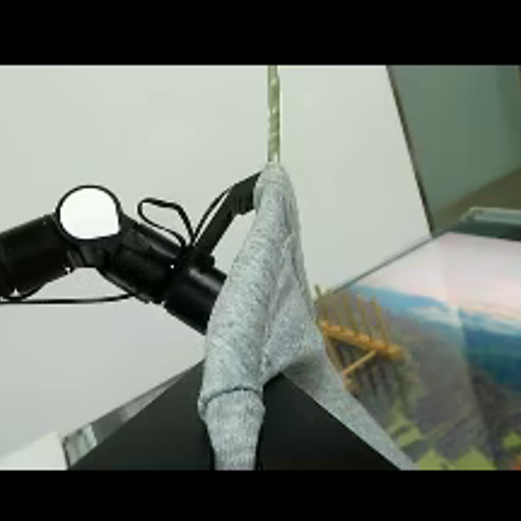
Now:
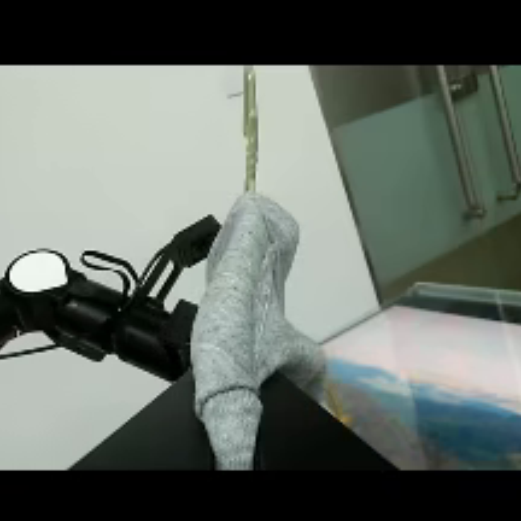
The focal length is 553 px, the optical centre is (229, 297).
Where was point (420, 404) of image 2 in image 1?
[473, 335]
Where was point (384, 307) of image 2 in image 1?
[437, 235]
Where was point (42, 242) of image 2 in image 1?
[85, 176]
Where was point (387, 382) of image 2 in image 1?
[439, 312]
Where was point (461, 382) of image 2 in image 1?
[519, 311]
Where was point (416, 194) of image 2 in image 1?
[474, 111]
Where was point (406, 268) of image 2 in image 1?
[461, 193]
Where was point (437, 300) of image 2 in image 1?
[495, 226]
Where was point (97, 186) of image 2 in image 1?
[137, 116]
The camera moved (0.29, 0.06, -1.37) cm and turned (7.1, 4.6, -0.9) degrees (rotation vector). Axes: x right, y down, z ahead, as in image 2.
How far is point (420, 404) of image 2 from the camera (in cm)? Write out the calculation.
Match in image 1: (473, 335)
Lens distortion: small
With the camera's turn undone = (473, 335) rotated by (-7.1, -4.6, 0.9) degrees = (424, 406)
Parallax in x = 424 - 420 = 4 px, too small to triangulate
Depth ~ 95.6 cm
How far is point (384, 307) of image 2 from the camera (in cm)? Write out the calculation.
Match in image 1: (437, 235)
Lens distortion: small
With the camera's turn undone = (437, 235) rotated by (-7.1, -4.6, 0.9) degrees = (387, 307)
Parallax in x = 387 - 384 = 3 px, too small to triangulate
Depth ~ 148.9 cm
